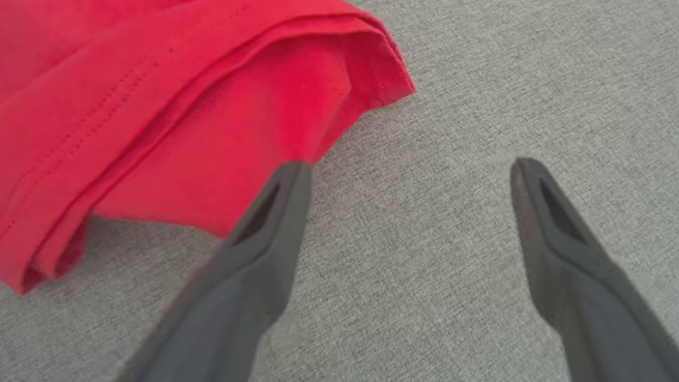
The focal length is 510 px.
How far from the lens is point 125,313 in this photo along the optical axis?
196 mm

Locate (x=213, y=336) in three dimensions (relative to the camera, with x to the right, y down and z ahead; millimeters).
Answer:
(-17, 20, 74)

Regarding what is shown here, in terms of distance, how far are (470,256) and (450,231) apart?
0.043 ft

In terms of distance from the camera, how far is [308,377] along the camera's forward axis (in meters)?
0.185

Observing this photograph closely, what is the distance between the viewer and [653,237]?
0.677 feet

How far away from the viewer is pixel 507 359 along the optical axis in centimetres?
18.7

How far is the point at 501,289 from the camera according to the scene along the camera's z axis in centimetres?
19.7

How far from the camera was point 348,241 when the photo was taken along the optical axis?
0.209 metres

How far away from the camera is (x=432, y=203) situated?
214 millimetres

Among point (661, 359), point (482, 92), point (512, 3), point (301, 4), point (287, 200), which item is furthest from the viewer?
point (512, 3)

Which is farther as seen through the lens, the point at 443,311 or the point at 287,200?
the point at 443,311

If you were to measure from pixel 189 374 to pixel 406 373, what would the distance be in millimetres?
131

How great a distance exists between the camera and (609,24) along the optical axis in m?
0.263

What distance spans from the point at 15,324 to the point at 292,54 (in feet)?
0.446

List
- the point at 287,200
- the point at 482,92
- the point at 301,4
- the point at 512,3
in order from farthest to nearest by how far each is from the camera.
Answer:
the point at 512,3
the point at 482,92
the point at 301,4
the point at 287,200

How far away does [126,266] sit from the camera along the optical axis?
204 mm

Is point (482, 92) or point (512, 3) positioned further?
point (512, 3)

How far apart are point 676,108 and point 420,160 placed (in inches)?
5.73

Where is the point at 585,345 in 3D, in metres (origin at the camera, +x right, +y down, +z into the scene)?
(0.034, 0.022, 0.068)

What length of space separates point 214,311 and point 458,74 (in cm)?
19.8

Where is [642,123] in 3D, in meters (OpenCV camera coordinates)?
(0.152, -0.034, 0.233)

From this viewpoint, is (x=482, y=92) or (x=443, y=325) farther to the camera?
(x=482, y=92)
